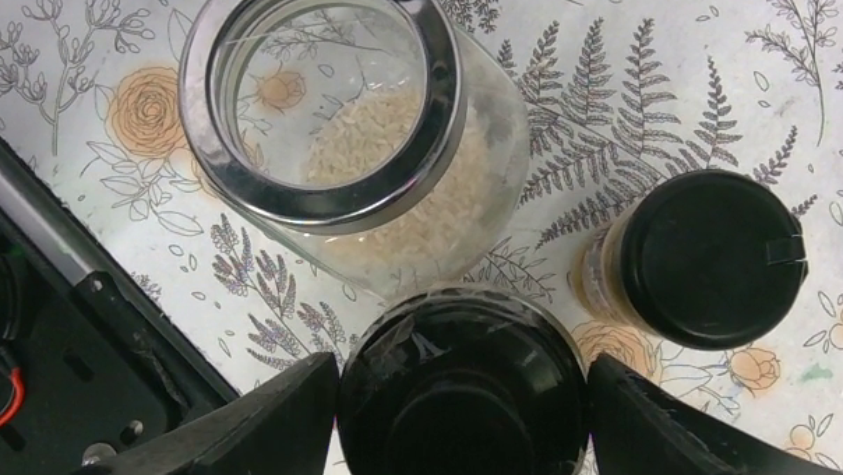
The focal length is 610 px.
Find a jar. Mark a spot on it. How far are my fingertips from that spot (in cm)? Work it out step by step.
Where the fingertips would meet: pixel (454, 354), depth ≈ 14.9 cm
Jar: pixel (355, 111), depth ≈ 24.6 cm
Ahead = object depth - fingertip depth = 24.6 - 14.9 = 9.7 cm
Right of the fingertips ≈ -4.1 cm
Down from the fingertips ≈ -8.7 cm
Straight-line distance = √(ahead² + right² + down²) = √(9.7² + (-4.1)² + (-8.7)²) = 13.7 cm
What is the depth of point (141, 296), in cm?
25.1
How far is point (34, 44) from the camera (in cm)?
25.7
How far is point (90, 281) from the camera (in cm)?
25.1
